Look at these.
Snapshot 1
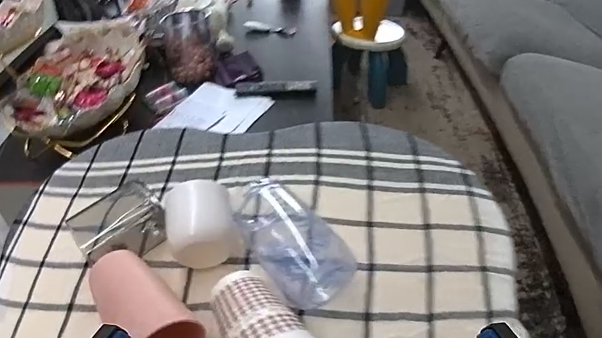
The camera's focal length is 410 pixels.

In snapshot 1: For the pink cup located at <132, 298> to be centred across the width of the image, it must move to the right.
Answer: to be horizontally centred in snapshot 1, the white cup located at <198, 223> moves right.
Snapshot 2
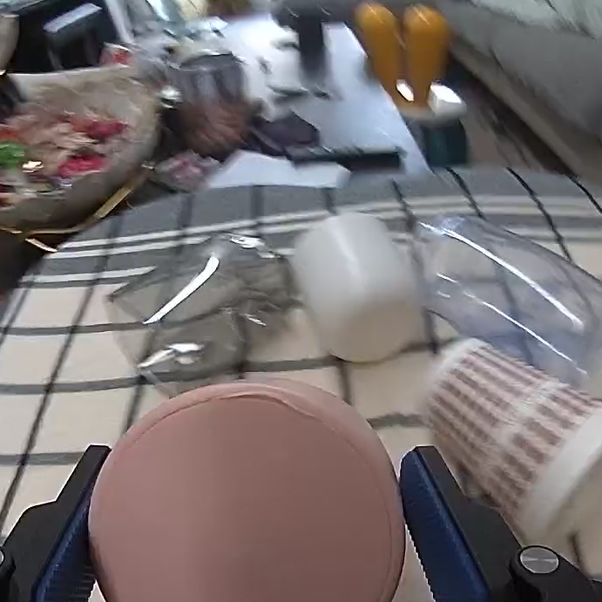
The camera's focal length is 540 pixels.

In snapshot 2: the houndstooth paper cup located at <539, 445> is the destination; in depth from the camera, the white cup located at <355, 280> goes closer
